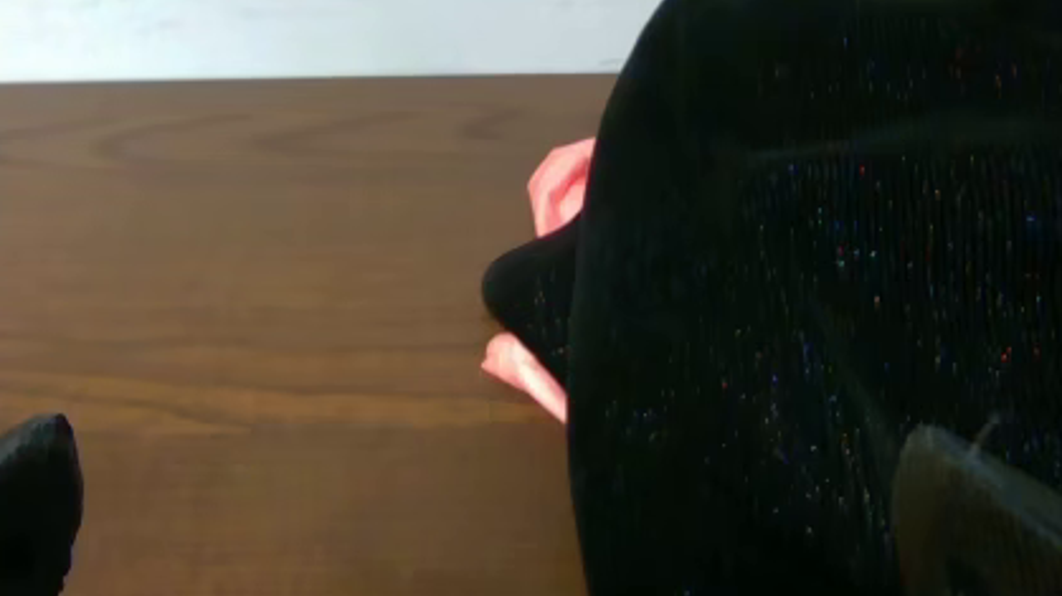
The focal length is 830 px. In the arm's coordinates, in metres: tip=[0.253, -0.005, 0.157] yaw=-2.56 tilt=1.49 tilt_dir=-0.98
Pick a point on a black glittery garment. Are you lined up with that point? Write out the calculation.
Black glittery garment: at (941, 216)
Going straight down, the gripper lands: below the image
Gap right in the image ≈ 0.126 m
Gap up in the image ≈ 0.135 m
Image right, in the arm's axes = (cos(yaw), sin(yaw)) = (cos(-2.56), sin(-2.56)) = (-0.836, -0.549)
Image up, in the arm's axes = (-sin(yaw), cos(yaw)) = (0.549, -0.836)
Move = gap right × image right + gap up × image up = 0.126 × (-0.836, -0.549) + 0.135 × (0.549, -0.836) = (-0.031, -0.182) m
Target = tip + move = (0.253, -0.005) + (-0.031, -0.182) = (0.222, -0.187) m
Distance to move = √((-0.031)² + (-0.182)²) = 0.185 m
Lined up (within 0.02 m)? 0.185 ≥ 0.02, so no
